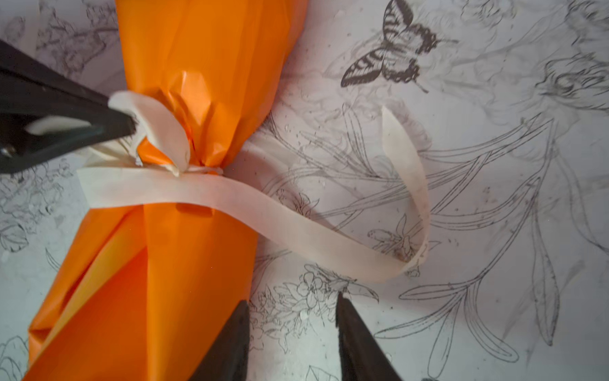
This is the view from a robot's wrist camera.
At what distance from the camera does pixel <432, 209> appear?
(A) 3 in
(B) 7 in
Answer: (B)
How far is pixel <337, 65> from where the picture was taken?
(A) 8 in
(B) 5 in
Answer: (A)
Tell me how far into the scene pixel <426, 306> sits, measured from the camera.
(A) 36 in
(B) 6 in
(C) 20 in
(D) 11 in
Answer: (B)
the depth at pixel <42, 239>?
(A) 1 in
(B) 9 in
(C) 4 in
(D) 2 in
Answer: (B)
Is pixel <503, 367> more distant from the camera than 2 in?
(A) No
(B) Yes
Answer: (B)
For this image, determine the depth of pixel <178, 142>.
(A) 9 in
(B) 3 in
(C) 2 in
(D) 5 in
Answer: (D)
